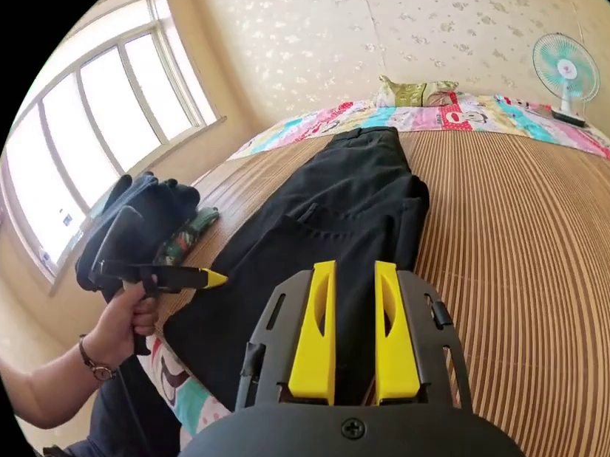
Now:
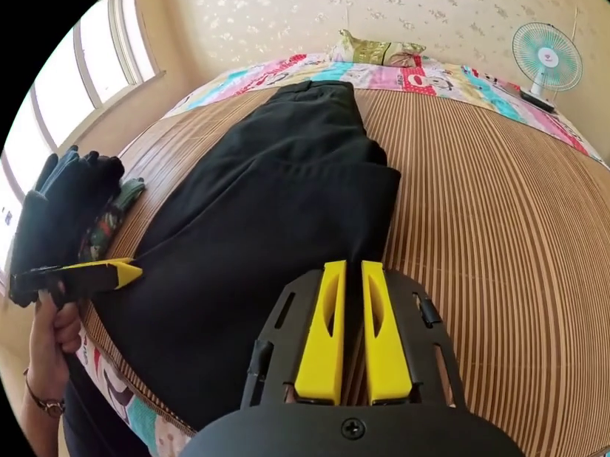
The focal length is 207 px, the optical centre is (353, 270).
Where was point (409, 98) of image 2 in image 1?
[447, 135]
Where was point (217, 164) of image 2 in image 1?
[285, 199]
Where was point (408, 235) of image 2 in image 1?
[448, 253]
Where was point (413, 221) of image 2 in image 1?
[452, 242]
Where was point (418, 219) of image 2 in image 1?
[457, 240]
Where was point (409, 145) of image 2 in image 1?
[448, 178]
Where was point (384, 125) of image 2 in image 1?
[426, 163]
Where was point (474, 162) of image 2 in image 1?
[508, 186]
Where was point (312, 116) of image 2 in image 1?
[364, 159]
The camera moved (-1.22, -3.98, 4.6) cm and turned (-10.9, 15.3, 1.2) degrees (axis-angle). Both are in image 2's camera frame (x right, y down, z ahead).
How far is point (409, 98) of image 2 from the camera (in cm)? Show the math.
In image 1: (447, 135)
Lens distortion: too large to triangulate
Estimated depth: about 52.0 cm
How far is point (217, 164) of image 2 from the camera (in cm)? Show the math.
In image 1: (285, 199)
Lens distortion: too large to triangulate
Estimated depth: about 34.2 cm
